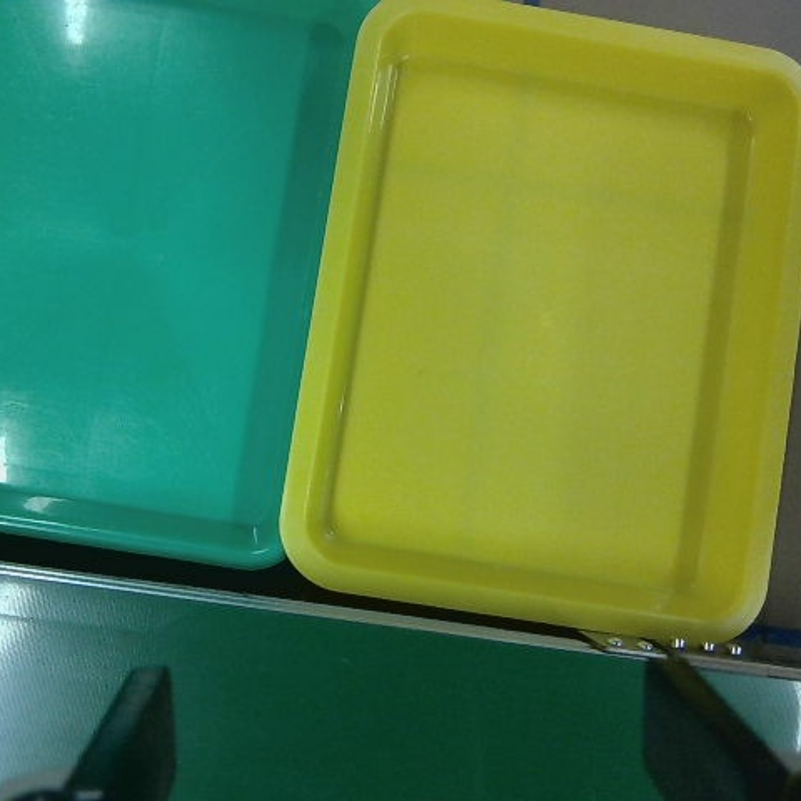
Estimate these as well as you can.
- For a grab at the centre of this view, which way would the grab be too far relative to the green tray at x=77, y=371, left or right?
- right
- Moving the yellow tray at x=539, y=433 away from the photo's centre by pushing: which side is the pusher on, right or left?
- left
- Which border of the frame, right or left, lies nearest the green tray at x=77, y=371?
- left
